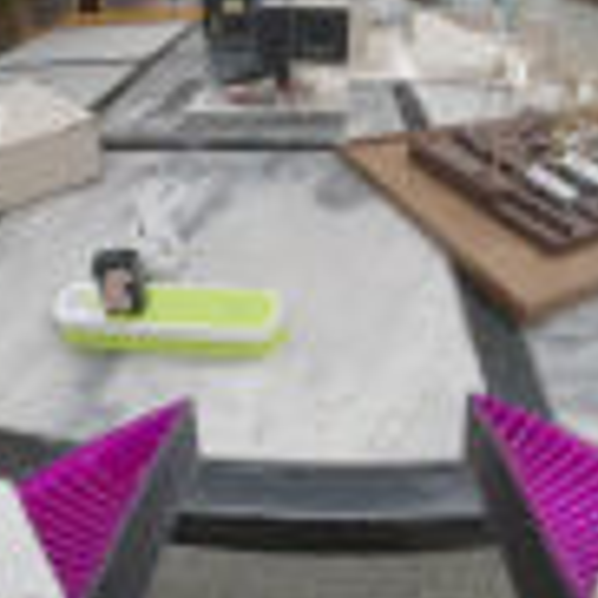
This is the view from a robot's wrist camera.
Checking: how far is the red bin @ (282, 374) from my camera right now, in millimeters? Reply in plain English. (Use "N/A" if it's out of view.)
N/A
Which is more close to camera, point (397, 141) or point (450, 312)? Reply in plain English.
The closer one is point (450, 312).
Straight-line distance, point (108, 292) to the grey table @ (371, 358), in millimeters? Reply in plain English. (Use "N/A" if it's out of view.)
Looks like 222 millimetres.
